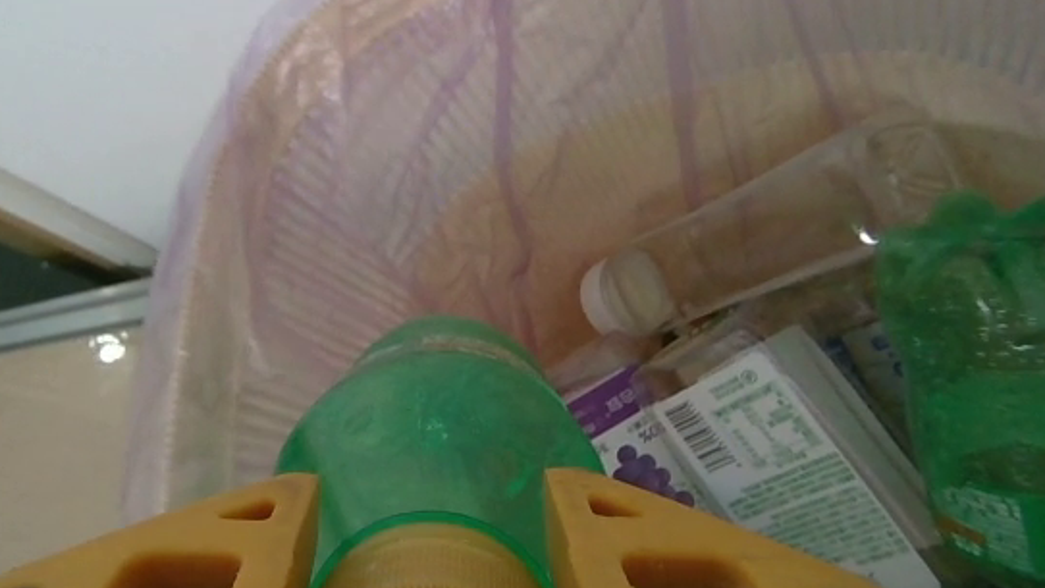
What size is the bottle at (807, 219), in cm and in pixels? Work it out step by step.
Physical size ~ 15.9 cm
Edge pixels: (597, 328), (946, 147)
Apparent size = sqrt((946 - 597)**2 + (328 - 147)**2) = 393 px
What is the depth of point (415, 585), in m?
0.075
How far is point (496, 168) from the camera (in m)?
0.284
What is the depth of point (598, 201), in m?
0.315
